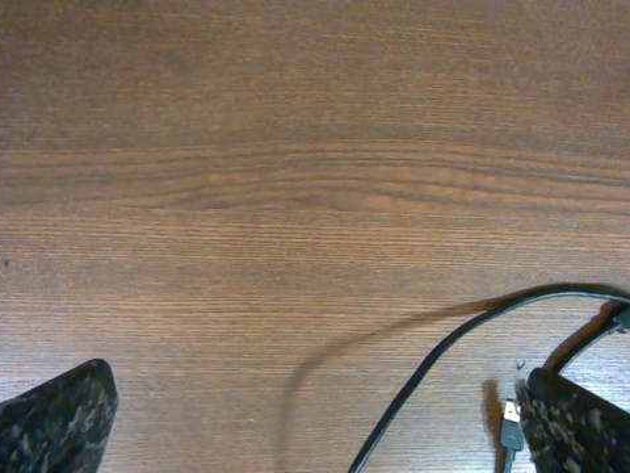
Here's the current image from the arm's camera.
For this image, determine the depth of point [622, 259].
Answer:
27.2 centimetres.
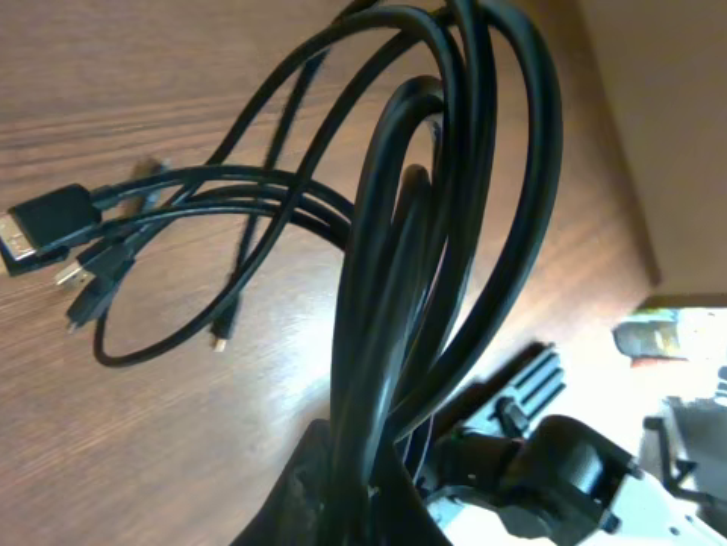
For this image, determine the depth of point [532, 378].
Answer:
55.0 centimetres.
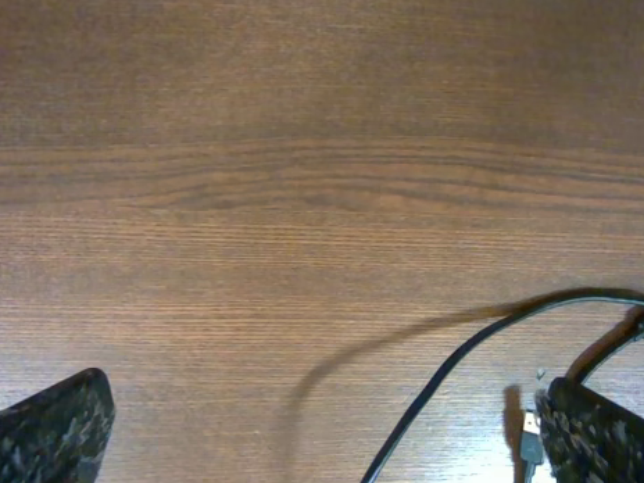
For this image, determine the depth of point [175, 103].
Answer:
25.9 centimetres.
